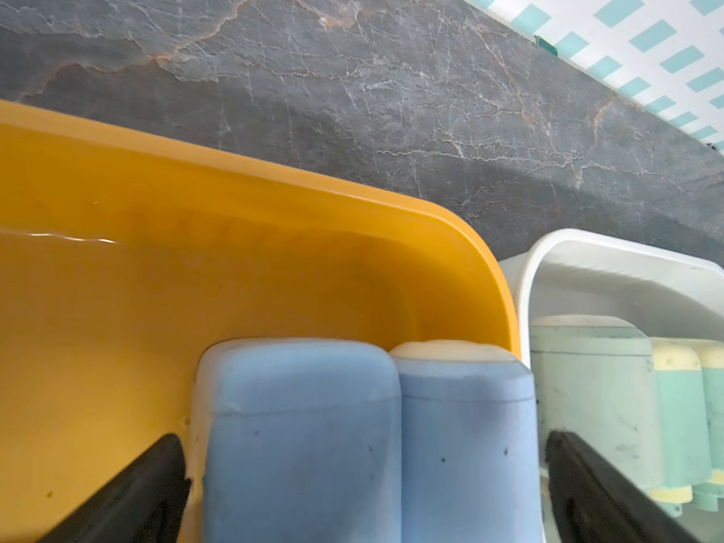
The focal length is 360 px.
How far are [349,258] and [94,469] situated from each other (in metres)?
0.12

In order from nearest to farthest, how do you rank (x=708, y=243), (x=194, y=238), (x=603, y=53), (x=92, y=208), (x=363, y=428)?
(x=363, y=428) < (x=92, y=208) < (x=194, y=238) < (x=603, y=53) < (x=708, y=243)

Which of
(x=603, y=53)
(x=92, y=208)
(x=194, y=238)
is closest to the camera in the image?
(x=92, y=208)

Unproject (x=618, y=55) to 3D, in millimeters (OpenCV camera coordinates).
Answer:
(277, -218, 381)

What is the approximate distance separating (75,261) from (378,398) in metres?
0.12

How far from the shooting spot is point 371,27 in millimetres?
229

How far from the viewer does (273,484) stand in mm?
90

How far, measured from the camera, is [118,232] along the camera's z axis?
0.14 metres

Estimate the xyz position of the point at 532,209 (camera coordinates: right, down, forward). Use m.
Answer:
(0.133, -0.046, 0.282)

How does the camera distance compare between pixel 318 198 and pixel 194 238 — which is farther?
pixel 194 238

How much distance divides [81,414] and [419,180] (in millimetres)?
198

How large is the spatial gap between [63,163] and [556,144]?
1.102 feet

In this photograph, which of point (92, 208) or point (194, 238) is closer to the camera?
point (92, 208)

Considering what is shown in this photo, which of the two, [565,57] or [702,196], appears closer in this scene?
[565,57]

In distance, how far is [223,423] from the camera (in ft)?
0.29

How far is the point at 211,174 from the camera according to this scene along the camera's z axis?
11.1cm

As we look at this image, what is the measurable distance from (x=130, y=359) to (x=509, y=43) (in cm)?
33.9

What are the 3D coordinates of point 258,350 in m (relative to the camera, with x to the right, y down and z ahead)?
(-0.026, 0.019, 0.095)

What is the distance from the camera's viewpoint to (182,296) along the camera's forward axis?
15.5 centimetres

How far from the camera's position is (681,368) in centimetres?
18.8

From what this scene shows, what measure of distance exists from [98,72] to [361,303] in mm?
154

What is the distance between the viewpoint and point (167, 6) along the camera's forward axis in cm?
16.9

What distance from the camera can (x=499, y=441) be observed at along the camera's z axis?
0.367 feet
